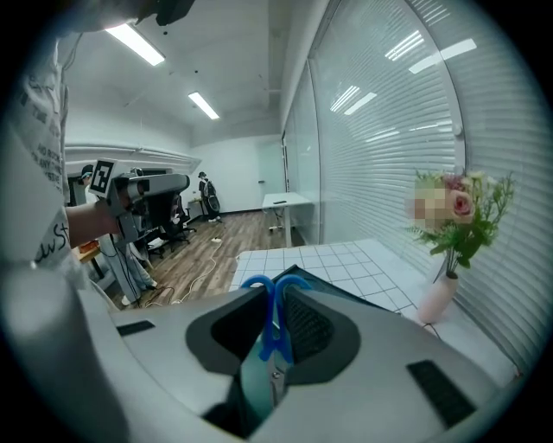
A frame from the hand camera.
Q1. The spot at pixel (x=274, y=298) or the spot at pixel (x=375, y=292), farther from camera?
A1. The spot at pixel (x=375, y=292)

Q2. Which sits further from the lens, the spot at pixel (x=334, y=202) or the spot at pixel (x=378, y=246)?
A2. The spot at pixel (x=334, y=202)

Q3. Which is nearer to the camera, would you say: the spot at pixel (x=189, y=170) or the spot at pixel (x=177, y=176)?
A3. The spot at pixel (x=177, y=176)

Q4. I'd like the distance from the camera to the spot at pixel (x=389, y=210).
A4. 46 cm

